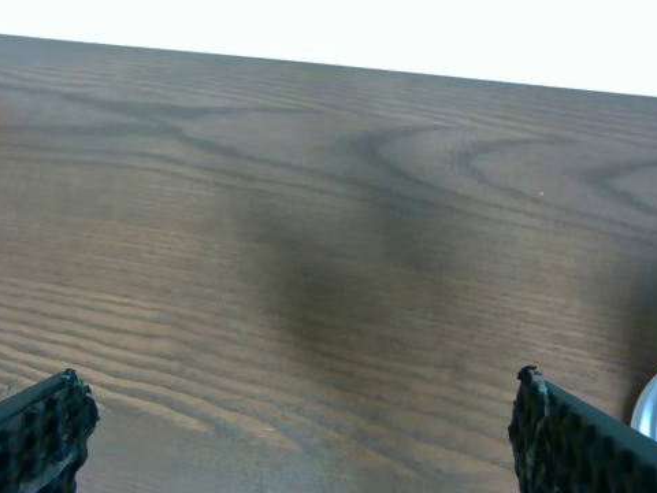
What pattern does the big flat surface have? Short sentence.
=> It has a wood grain pattern with wavy, curved lines.
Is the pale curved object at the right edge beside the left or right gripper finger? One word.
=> Right
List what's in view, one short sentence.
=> A dark brown wooden surface, two dark gripper fingers, and part of a pale, shiny curved object at the right edge.
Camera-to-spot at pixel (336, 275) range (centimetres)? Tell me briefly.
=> About 34.0 cm from the camera.
